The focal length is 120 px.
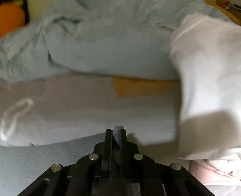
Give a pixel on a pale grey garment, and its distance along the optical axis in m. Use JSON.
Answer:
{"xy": [76, 106], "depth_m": 0.219}

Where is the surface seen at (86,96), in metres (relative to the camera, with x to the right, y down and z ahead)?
(-0.067, -0.003, 0.236)

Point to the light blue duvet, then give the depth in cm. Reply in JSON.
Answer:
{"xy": [106, 36], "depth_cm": 25.5}

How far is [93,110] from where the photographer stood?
20.6 cm

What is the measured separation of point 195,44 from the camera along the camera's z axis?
90 millimetres

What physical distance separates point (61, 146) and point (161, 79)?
0.224 metres

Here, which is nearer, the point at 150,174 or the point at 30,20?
the point at 150,174

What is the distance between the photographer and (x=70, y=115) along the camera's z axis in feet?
0.668

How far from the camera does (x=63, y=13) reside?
0.337 metres

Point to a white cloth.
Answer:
(225, 76)

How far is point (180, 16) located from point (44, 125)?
1.561ft

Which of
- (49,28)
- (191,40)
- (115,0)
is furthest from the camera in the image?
(115,0)

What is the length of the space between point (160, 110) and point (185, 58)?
11.2 cm

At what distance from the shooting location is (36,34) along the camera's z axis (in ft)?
1.114

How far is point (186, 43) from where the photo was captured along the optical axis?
9.8 centimetres

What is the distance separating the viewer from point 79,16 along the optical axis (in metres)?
0.351

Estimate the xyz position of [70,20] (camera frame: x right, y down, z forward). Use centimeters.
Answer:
(-16.5, -26.1, 32.4)

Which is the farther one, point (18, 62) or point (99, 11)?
point (99, 11)

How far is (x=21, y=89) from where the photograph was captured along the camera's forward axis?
1.000 ft

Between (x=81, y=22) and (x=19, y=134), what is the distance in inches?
13.94
